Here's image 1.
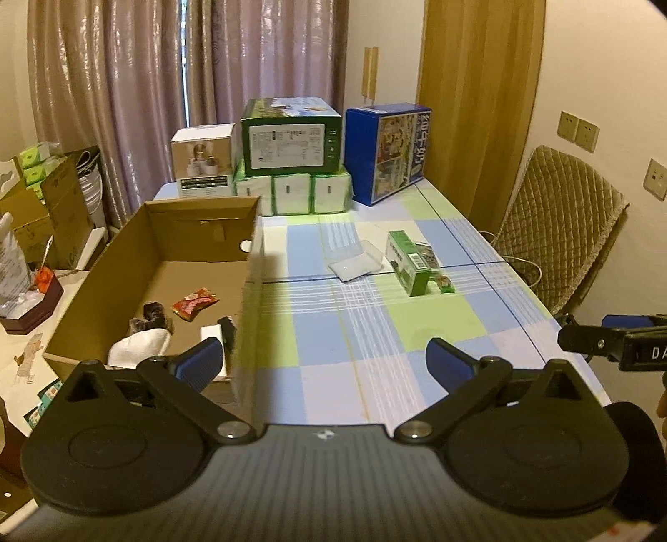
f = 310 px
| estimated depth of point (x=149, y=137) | 1.425 m |
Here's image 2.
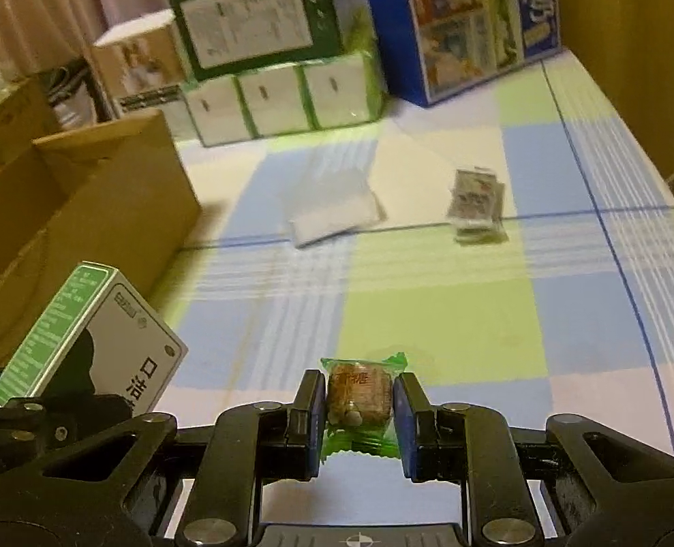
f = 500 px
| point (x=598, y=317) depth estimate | 0.339 m |
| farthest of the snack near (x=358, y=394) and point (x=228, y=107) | point (x=228, y=107) |
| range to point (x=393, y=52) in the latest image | 0.624 m |
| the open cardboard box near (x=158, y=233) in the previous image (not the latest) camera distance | 0.508 m |
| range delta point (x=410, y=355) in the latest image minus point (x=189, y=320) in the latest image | -0.081 m |
